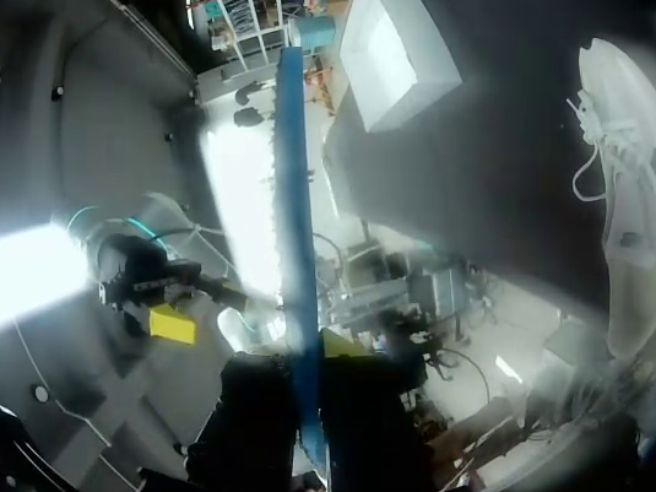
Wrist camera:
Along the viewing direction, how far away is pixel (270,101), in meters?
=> Approximately 4.138 meters.
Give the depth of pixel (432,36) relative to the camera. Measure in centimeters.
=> It's 32.9 centimeters away.
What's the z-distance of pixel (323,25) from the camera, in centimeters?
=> 262.1 centimeters.
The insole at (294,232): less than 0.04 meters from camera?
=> No.
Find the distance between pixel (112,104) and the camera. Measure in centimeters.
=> About 187.4 centimeters.
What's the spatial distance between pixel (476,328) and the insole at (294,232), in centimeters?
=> Close to 230.4 centimeters.
